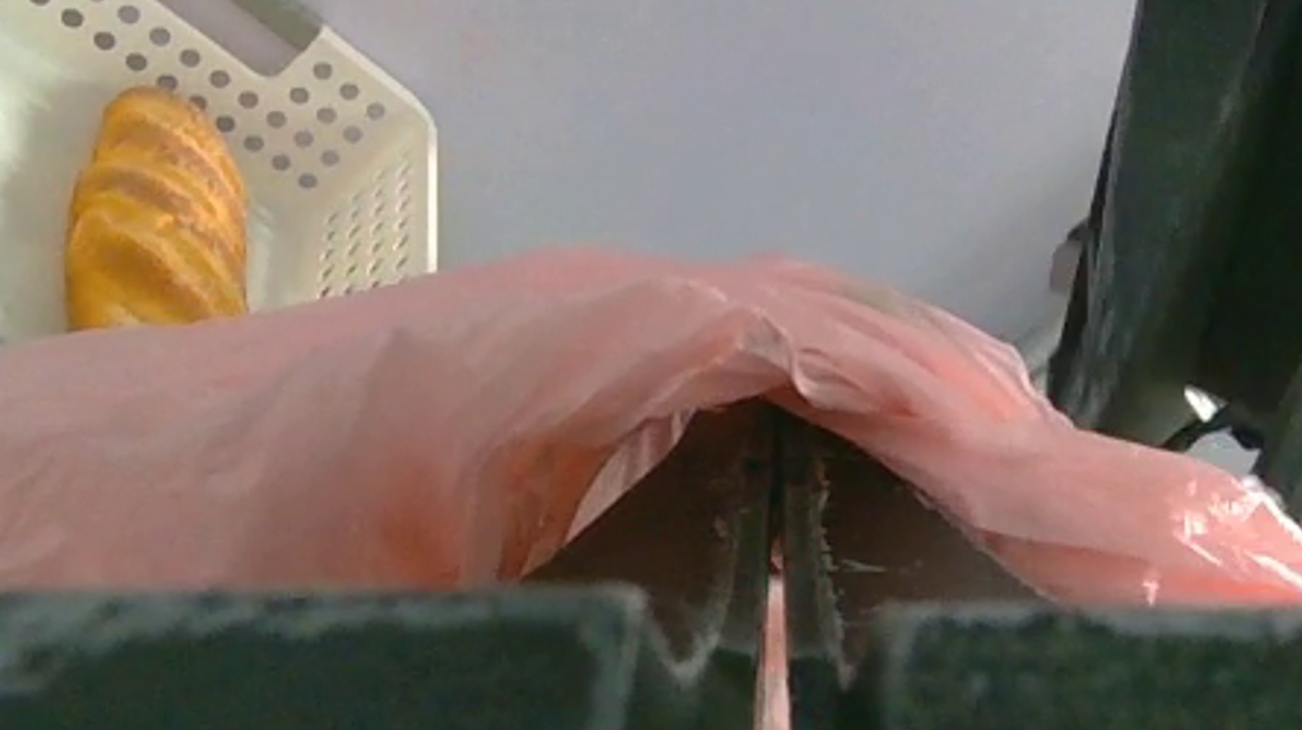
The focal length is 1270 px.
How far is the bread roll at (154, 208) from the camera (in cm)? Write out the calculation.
Actual size ≈ 6.1 cm
Edge pixels: (71, 208), (244, 208)
Size in pixels = 244 - 71 = 173 px
Distance from the camera = focal length * actual size / size in pixels = 1270 * 6.1 / 173 = 44.8 cm
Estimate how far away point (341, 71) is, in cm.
56.7
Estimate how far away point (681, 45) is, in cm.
61.6
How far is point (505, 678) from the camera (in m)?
0.033
